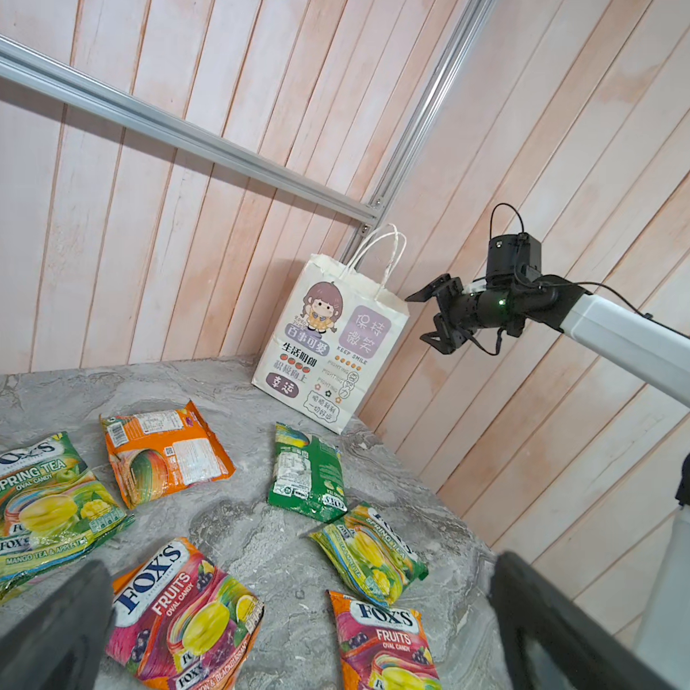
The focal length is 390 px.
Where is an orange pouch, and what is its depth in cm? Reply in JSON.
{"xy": [168, 453], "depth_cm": 51.6}
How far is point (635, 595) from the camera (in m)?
0.651
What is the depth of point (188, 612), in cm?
37.3
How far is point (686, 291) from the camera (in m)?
0.599
